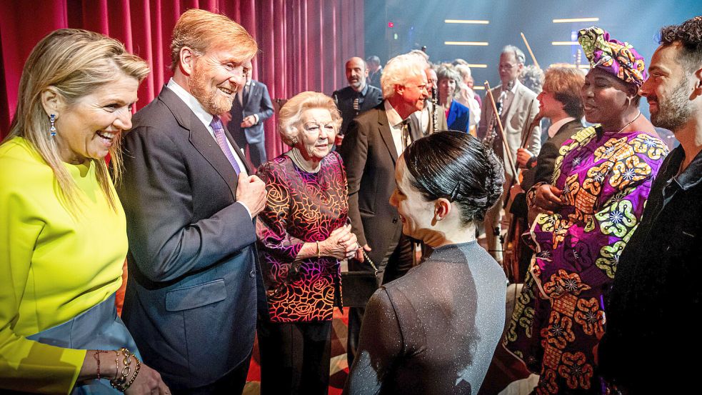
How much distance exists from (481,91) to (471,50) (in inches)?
55.6

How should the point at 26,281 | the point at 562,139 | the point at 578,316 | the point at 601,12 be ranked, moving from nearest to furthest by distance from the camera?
the point at 26,281 → the point at 578,316 → the point at 562,139 → the point at 601,12

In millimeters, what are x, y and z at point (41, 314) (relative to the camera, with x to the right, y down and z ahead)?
(-702, 265, 1075)

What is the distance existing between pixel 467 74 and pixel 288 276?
574 centimetres

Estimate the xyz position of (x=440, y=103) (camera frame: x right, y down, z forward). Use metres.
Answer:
(1.04, -1.08, 5.47)

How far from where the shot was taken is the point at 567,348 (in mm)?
2016

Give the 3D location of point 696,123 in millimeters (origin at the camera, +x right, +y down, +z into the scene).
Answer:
(958, -204, 1314)

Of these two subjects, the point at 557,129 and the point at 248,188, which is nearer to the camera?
the point at 248,188

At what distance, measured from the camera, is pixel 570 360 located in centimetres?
201

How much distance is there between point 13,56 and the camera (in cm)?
258

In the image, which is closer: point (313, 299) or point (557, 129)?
point (313, 299)

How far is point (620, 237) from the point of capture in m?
1.81

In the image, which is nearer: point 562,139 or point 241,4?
point 562,139

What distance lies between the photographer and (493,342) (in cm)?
112

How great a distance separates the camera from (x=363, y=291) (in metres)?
2.28

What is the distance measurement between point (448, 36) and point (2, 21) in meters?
14.3

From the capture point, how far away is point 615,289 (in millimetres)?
1478

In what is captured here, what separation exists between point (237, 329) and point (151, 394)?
440 mm

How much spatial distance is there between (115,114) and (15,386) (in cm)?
65

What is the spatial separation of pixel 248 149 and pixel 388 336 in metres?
5.65

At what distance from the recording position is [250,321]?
5.51 feet

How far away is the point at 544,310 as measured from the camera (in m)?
2.19

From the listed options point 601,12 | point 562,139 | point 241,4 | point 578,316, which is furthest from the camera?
point 601,12
